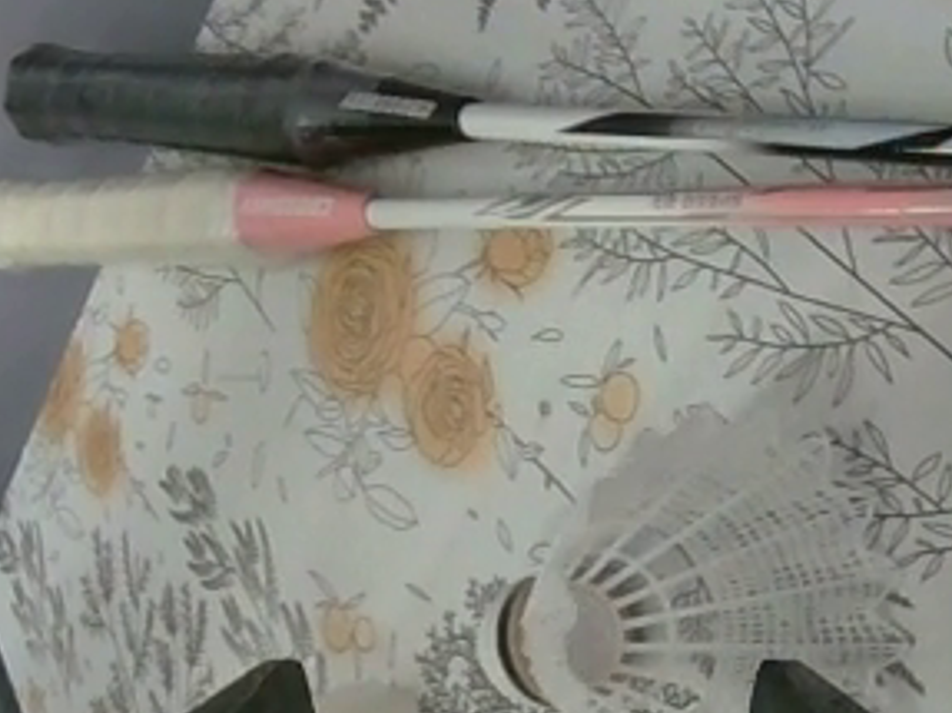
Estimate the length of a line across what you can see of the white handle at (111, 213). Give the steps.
True size ≈ 2.3 cm
Edges: (111, 182), (113, 264)
Size in the image = sqrt((113 - 111)^2 + (264 - 182)^2) = 82 px
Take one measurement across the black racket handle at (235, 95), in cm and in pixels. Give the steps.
True size ≈ 2.3 cm
Edges: (230, 152), (240, 57)
Size in the image = sqrt((240 - 230)^2 + (152 - 57)^2) = 96 px
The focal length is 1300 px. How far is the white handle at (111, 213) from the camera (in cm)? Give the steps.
Depth = focal length * true size / size in the image = 1300 * 2.3 / 82 = 36.5 cm
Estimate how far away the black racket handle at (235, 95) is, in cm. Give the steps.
Depth = focal length * true size / size in the image = 1300 * 2.3 / 96 = 31.1 cm
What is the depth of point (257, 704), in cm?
12.5
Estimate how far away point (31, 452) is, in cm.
45.2
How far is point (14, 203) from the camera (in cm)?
40.8
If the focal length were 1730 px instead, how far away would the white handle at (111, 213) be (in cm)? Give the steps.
Depth = focal length * true size / size in the image = 1730 * 2.3 / 82 = 48.5 cm
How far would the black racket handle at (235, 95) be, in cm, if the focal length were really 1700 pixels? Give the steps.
Depth = focal length * true size / size in the image = 1700 * 2.3 / 96 = 40.7 cm
